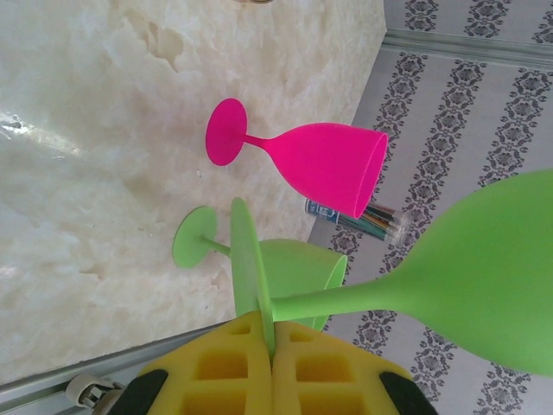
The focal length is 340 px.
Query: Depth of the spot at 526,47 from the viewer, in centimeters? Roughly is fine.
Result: Looks like 74cm.
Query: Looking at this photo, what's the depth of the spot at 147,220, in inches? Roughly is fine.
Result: The depth is 12in.
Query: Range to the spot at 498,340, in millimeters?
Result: Depth: 100mm.
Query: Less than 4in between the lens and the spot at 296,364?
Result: Yes.
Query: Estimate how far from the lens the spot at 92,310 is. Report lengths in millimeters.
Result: It's 290mm away.
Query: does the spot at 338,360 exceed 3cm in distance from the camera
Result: Yes.
